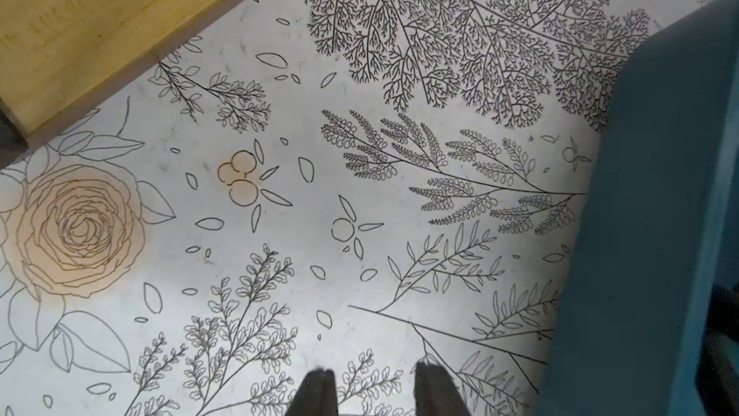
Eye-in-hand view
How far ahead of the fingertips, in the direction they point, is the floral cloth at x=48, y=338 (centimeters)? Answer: Looks like 2.6 centimeters.
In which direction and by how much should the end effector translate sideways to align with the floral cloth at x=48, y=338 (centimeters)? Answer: Maybe 9.7 centimeters left.
